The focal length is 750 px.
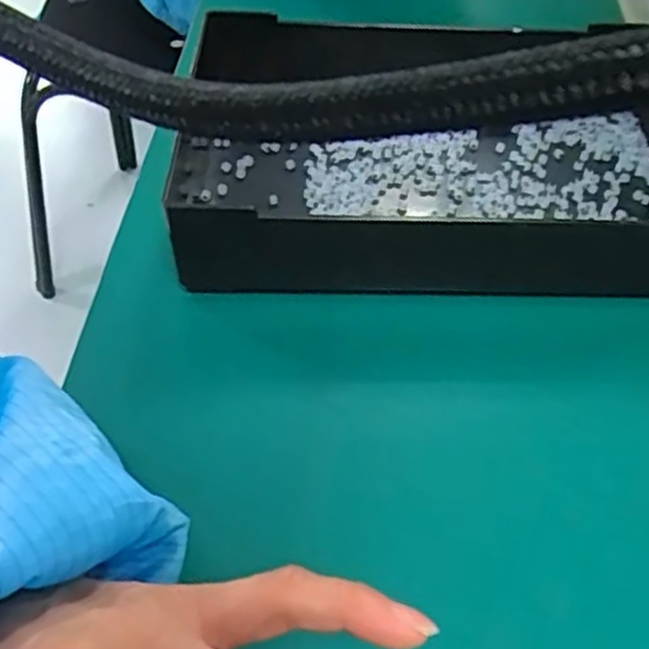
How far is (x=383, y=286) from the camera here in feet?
1.160

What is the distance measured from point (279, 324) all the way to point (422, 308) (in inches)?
2.64

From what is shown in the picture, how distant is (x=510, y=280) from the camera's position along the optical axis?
1.139ft

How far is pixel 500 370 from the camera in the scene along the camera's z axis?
0.333 metres

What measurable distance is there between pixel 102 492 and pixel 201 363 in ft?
0.337

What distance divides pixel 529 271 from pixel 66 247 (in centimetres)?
130.0

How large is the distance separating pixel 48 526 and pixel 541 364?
21.3 cm

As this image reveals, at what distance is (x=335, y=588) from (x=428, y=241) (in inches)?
6.56

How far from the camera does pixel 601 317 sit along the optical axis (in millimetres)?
353

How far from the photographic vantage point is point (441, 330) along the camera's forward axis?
0.344m

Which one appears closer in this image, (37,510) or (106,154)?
(37,510)

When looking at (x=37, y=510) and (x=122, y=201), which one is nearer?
(x=37, y=510)

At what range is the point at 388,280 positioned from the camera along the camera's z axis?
1.150ft

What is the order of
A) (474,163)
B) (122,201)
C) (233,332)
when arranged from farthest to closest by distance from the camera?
(122,201)
(474,163)
(233,332)

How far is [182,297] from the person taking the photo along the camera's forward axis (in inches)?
13.85

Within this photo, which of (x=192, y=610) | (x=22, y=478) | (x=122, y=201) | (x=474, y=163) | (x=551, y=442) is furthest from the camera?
(x=122, y=201)

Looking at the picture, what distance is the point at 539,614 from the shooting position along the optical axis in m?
0.263

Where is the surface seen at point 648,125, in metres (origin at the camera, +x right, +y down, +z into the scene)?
(0.190, -0.117, 0.426)

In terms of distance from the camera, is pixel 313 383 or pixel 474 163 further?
pixel 474 163

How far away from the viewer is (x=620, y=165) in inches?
15.89

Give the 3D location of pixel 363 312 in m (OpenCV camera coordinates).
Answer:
(0.018, -0.006, 0.353)

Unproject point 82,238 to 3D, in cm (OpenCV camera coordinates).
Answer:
(-47.2, -16.9, 149.0)
